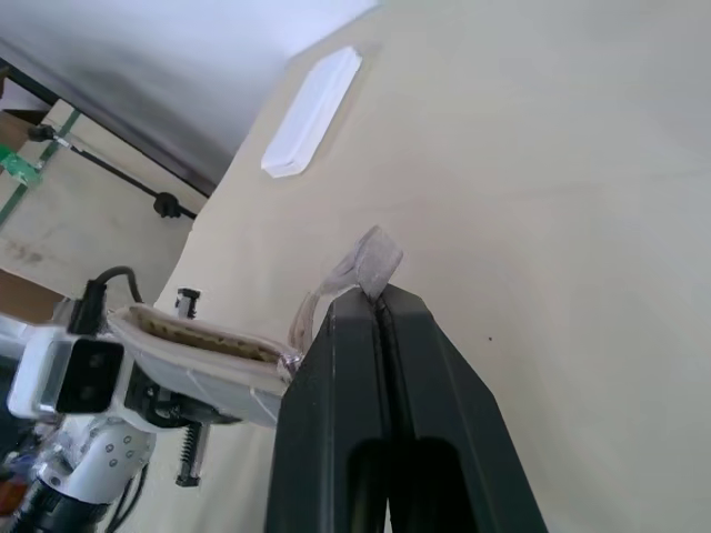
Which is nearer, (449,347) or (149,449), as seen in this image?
(449,347)

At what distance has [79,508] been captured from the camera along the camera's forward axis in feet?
0.982

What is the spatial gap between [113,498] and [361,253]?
0.328 meters

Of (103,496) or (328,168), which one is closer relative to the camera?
(103,496)

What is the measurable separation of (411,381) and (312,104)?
54.0cm

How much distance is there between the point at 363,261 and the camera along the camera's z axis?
0.307ft

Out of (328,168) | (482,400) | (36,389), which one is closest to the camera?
(482,400)

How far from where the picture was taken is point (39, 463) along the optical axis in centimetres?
29.9

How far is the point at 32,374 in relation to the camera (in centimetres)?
22.7

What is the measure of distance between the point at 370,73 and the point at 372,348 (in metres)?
0.572

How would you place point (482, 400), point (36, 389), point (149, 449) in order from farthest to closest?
point (149, 449) → point (36, 389) → point (482, 400)

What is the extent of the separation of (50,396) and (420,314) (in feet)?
0.753

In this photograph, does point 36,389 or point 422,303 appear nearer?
point 422,303

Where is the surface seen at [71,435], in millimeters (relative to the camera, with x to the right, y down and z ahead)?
(-193, 118, 302)

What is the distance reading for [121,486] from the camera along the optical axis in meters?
0.318

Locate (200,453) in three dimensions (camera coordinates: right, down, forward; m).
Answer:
(-0.093, 0.117, 0.273)

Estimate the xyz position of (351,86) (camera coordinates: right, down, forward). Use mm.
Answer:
(3, -248, 600)

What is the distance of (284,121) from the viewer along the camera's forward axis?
0.585 meters

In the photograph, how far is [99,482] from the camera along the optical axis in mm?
303

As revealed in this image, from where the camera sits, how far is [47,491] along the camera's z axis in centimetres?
29.3

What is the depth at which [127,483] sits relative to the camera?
1.081 feet

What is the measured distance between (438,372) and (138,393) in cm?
24.5

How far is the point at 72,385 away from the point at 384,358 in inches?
8.93
